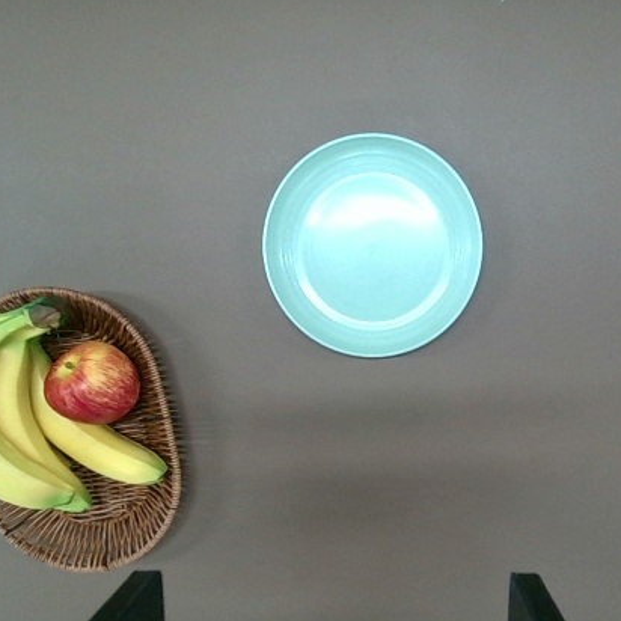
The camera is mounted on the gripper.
If the robot picked up the red apple, it would carry it to the plate located at 373,228 by moving it to the right in the frame.
Considering only the image's vertical axis, the way the plate located at 373,228 lies from the red apple is up.
